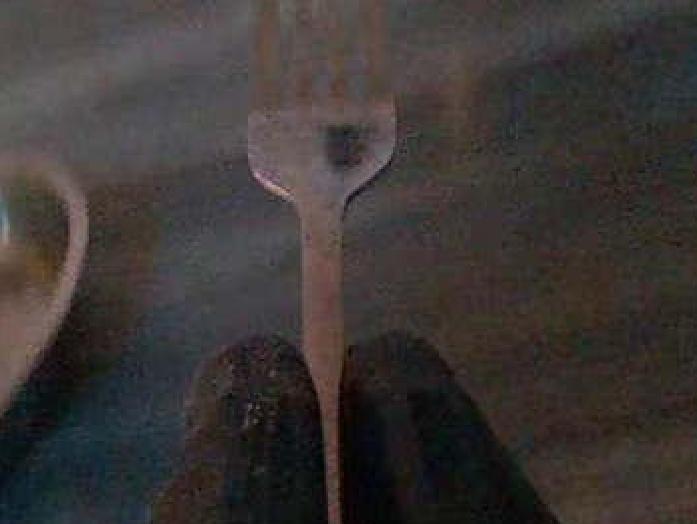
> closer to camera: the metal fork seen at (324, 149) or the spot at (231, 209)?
the metal fork seen at (324, 149)
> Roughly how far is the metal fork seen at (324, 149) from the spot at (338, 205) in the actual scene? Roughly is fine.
1 cm
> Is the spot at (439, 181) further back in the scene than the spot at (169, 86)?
no
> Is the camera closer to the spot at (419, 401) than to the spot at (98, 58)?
yes
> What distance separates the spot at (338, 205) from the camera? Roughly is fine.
13 cm
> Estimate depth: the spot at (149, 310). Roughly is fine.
21 cm
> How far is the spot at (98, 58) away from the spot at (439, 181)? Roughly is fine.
21 cm
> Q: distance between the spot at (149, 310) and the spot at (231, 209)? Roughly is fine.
4 cm
